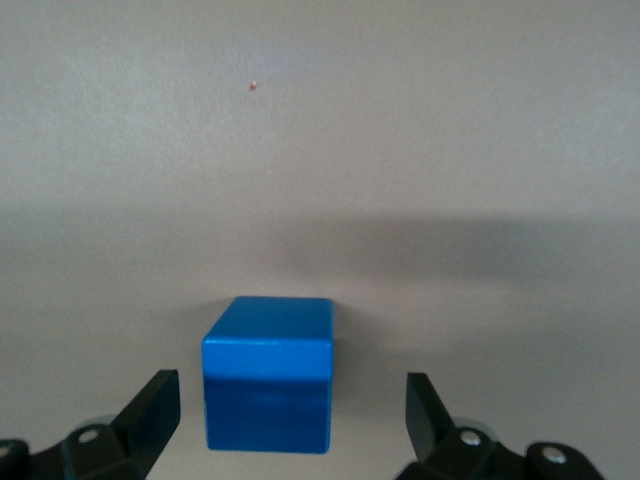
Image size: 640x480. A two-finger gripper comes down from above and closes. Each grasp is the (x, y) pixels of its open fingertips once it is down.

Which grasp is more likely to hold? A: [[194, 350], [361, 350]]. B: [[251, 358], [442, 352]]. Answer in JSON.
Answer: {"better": "A", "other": "finger_hits_object"}

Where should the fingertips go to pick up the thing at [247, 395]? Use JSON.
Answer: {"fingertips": [[199, 359], [356, 363]]}

